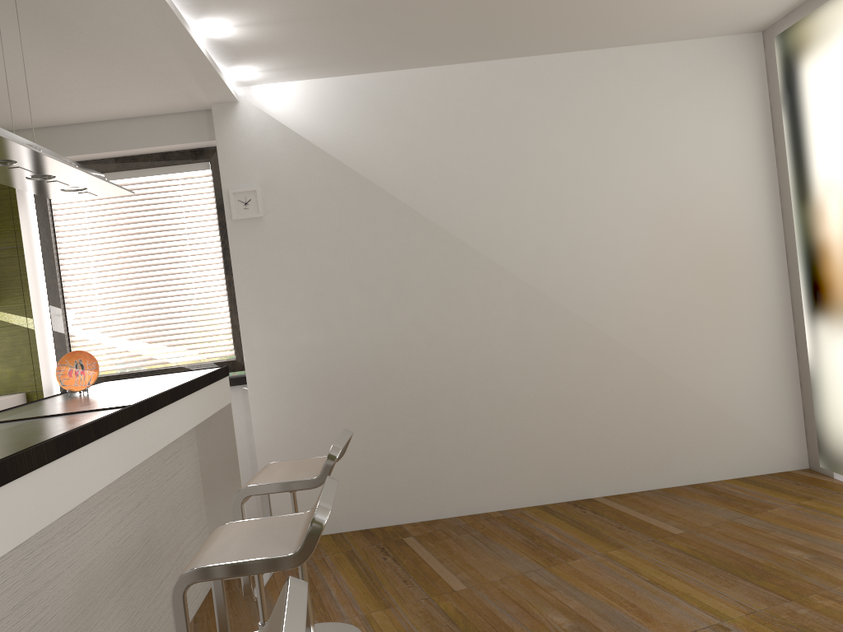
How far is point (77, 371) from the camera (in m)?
3.17
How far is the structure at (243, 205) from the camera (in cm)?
437.9
